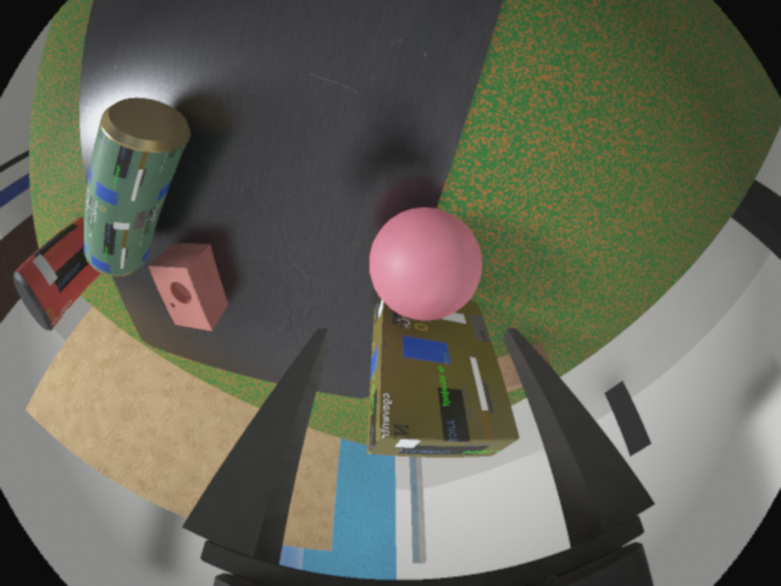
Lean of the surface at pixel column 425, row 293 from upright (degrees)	81
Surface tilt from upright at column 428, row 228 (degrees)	25
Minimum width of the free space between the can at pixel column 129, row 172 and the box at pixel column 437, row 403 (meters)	0.170
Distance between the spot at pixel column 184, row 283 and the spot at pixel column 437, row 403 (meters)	0.195
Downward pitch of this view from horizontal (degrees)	51
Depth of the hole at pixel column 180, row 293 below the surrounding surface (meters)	0.008
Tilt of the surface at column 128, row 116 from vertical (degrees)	0
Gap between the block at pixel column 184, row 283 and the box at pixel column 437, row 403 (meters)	0.140
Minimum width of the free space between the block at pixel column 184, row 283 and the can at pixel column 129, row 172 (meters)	0.009
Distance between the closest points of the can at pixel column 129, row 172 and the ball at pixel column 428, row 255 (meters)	0.135
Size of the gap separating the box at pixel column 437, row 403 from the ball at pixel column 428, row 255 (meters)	0.010
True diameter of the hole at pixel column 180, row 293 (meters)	0.023
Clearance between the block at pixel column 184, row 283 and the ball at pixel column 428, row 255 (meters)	0.134
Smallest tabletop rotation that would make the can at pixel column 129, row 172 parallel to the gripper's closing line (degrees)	43
